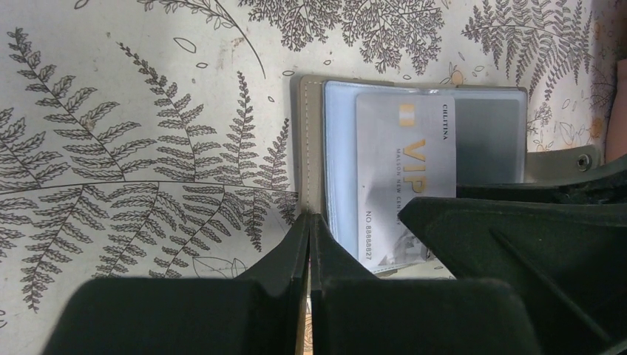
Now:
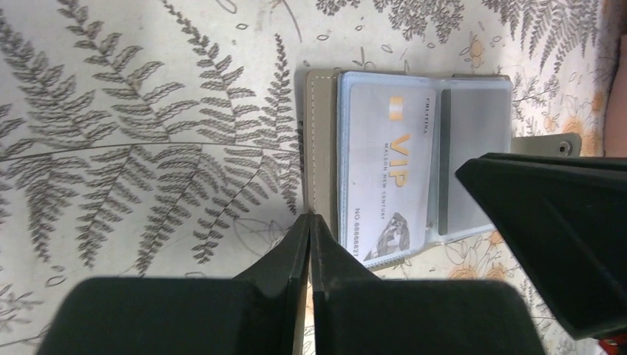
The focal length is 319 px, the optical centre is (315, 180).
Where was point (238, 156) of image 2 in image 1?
[198, 193]
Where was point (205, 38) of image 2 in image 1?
[163, 77]
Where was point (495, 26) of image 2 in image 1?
[477, 55]
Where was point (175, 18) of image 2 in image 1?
[132, 59]
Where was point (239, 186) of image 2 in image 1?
[198, 223]
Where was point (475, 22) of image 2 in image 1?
[454, 53]
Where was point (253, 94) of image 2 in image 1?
[214, 131]
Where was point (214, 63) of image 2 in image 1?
[173, 102]
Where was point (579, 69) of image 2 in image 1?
[572, 95]
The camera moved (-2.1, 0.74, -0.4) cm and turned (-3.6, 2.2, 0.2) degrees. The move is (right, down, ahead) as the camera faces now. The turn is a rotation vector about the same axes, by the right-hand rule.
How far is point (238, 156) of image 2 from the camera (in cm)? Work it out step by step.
In image 1: (198, 193)
Lens distortion: small
With the camera's turn undone = (198, 193) rotated by (3.6, -2.2, -0.2) degrees = (184, 173)
Shift in x = 184 - 238 = -54 px
Pixels from centre = 184 - 315 = -131 px
Depth = (focal length · move right - pixels from centre · move ahead) / shift = (319 · (-2.1) - (-131) · (-0.4)) / (-54) = (-669.9 - 52.4) / (-54) = -722.3 / (-54) = 13.4 cm
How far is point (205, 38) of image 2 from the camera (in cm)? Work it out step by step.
In image 1: (163, 77)
Lens distortion: small
With the camera's turn undone = (163, 77) rotated by (3.6, -2.2, -0.2) degrees = (144, 53)
Shift in x = 144 - 205 = -61 px
Pixels from centre = 144 - 315 = -171 px
Depth = (focal length · move right - pixels from centre · move ahead) / shift = (319 · (-2.1) - (-171) · (-0.4)) / (-61) = (-669.9 - 68.4) / (-61) = -738.3 / (-61) = 12.1 cm
